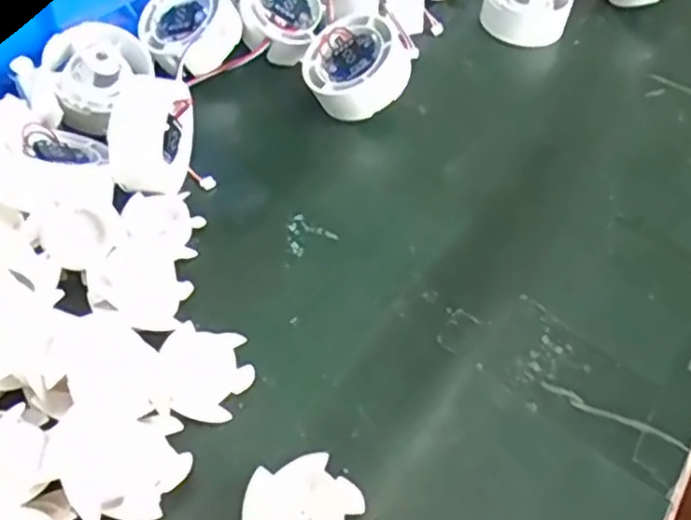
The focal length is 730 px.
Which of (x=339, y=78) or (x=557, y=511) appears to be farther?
(x=339, y=78)

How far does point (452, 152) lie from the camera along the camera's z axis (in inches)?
15.63

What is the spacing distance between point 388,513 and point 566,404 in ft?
0.28

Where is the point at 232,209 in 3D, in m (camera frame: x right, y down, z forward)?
(-0.055, -0.025, 0.358)

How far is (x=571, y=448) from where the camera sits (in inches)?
11.09

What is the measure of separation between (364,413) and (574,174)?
185 millimetres

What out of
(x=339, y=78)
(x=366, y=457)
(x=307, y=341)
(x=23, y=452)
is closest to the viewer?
(x=23, y=452)

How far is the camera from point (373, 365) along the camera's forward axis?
0.998ft

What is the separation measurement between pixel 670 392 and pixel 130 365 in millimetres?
217

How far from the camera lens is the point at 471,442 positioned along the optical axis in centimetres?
28.1

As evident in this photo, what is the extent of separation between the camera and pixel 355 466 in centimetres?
27.3

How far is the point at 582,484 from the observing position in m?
0.27

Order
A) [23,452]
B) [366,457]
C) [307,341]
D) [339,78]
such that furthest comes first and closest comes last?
[339,78]
[307,341]
[366,457]
[23,452]

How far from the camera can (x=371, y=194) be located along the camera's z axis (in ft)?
1.21

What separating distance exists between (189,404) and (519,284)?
154mm

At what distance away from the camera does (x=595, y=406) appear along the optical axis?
0.967 ft

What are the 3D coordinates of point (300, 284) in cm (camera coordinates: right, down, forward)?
(-2.0, 1.1, 33.0)

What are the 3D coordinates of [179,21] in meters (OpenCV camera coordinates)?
(-0.093, -0.134, 0.411)

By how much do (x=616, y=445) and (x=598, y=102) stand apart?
0.708 feet

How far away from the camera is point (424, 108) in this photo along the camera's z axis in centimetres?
41.8

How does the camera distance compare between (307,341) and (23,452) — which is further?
(307,341)

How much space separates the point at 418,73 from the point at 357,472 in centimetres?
25.3

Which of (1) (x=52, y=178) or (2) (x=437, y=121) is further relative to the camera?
(2) (x=437, y=121)
